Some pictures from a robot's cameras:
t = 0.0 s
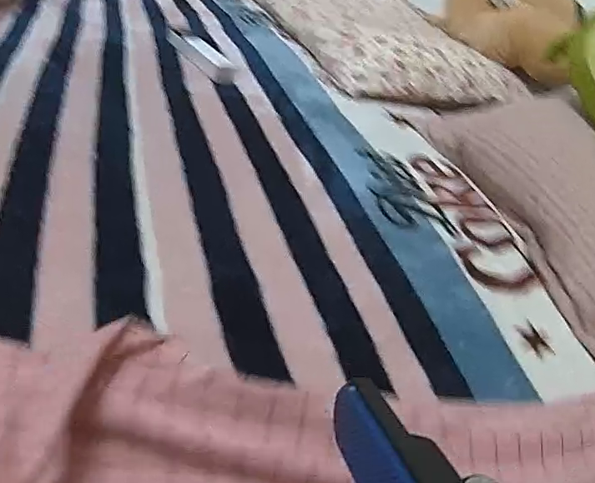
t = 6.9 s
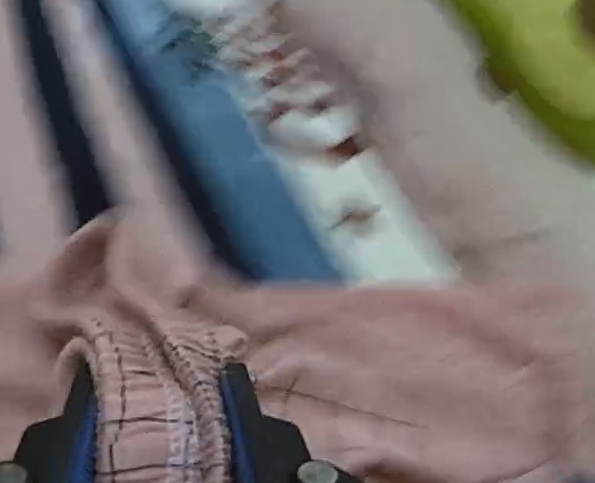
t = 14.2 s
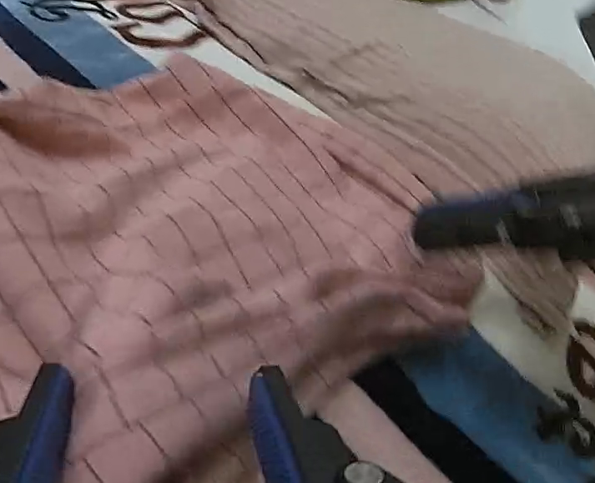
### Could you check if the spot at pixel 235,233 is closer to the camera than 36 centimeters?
Yep

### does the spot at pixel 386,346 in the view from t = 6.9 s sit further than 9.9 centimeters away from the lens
Yep

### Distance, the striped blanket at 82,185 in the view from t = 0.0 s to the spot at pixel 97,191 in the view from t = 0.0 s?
1.3 centimeters

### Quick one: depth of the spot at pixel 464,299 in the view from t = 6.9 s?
28.0 centimeters

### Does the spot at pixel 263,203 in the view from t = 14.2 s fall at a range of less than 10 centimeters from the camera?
Nope

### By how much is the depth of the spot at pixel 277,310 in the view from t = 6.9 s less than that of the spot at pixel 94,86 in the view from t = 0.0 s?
28.6 centimeters

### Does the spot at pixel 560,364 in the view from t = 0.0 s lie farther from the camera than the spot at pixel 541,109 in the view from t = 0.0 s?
Nope

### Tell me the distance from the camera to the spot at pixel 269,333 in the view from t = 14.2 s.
16.2 centimeters

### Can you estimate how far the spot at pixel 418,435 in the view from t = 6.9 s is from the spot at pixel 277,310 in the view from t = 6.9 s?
8.4 centimeters

